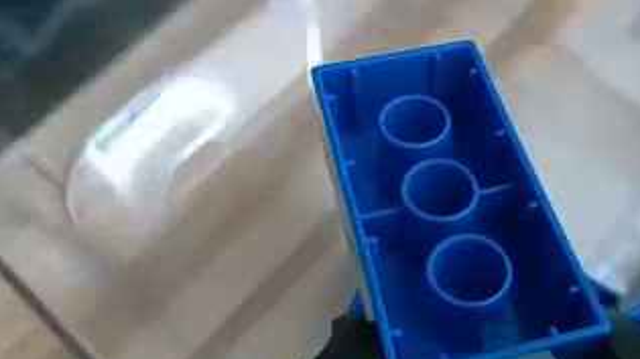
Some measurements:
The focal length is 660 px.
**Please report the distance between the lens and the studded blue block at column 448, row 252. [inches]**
approximately 3.9 in

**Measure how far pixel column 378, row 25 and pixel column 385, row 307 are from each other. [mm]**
approximately 175 mm

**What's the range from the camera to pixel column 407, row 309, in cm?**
approximately 9.9 cm

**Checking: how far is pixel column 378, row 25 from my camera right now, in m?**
approximately 0.255 m

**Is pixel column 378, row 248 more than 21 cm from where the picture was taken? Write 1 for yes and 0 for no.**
0

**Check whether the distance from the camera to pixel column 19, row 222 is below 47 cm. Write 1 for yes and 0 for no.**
1

